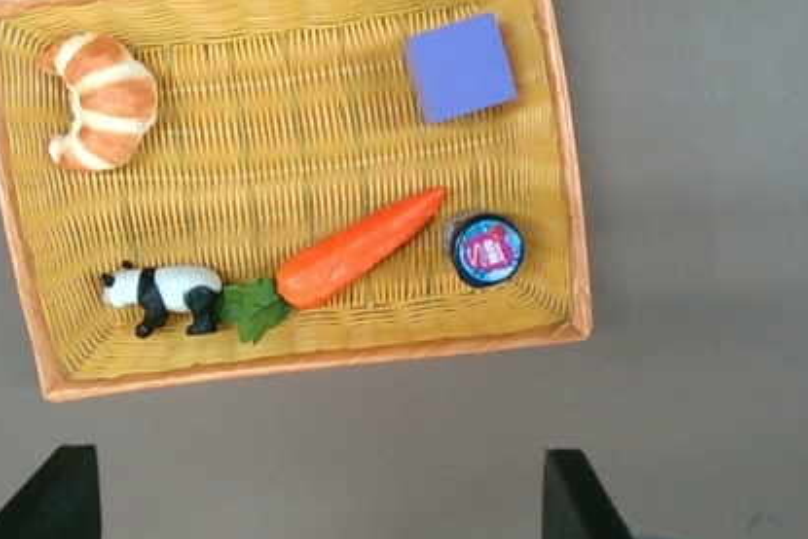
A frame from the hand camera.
Operator: How far should you strafe to line up with the basket at (291, 131)? Answer in millimeters. Roughly is fine. Just the number. Count right as positive.
Robot: -49
Operator: So is the croissant at (113, 92) left of the fingers, or right of them?
Robot: left
Operator: How far ahead of the fingertips, in the direction they point, is the croissant at (113, 92)? Answer in millimeters. Roughly is fine. Just the number.
Robot: 371
